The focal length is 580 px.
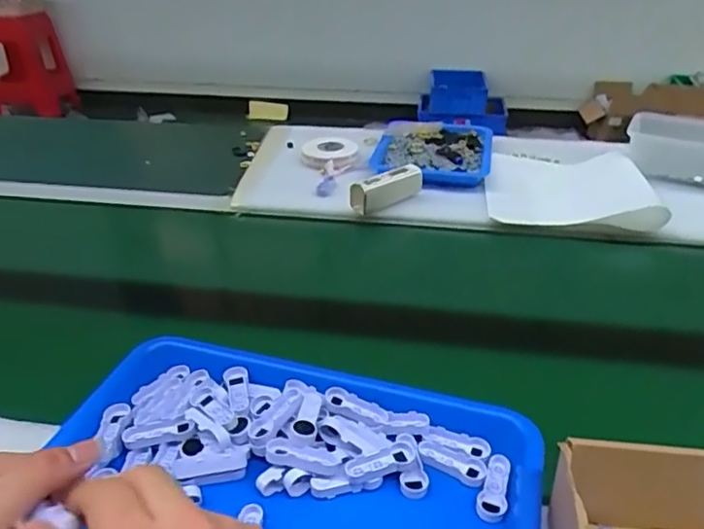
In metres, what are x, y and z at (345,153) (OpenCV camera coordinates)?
(-0.011, -0.172, 0.901)

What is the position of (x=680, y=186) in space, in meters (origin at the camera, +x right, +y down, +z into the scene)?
(0.479, -0.114, 0.848)

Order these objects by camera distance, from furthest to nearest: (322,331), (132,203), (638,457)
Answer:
(132,203), (322,331), (638,457)

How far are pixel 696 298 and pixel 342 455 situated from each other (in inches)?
22.66

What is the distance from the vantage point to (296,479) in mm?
400

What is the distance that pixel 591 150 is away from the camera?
0.909m

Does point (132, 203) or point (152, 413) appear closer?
point (152, 413)

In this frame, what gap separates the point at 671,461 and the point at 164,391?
362mm

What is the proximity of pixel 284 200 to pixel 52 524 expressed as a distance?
0.707 metres

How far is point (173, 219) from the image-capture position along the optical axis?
85.8 centimetres

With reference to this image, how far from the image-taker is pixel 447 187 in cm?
82.6

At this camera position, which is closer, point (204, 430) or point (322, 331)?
point (204, 430)

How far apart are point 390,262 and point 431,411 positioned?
0.369 m

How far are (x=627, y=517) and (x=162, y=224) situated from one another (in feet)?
2.315

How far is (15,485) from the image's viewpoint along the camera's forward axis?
0.958 feet

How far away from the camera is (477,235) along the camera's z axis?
750mm

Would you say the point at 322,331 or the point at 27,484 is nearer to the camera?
the point at 27,484

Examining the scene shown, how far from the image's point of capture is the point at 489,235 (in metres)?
0.746

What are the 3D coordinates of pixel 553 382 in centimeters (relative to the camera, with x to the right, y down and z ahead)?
(19.4, 11.3, 55.9)

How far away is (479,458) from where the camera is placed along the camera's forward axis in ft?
1.386

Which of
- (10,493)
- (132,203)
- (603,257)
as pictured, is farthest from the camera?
(132,203)

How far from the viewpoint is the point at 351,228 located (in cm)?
78.6

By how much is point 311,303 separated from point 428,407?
0.711 feet
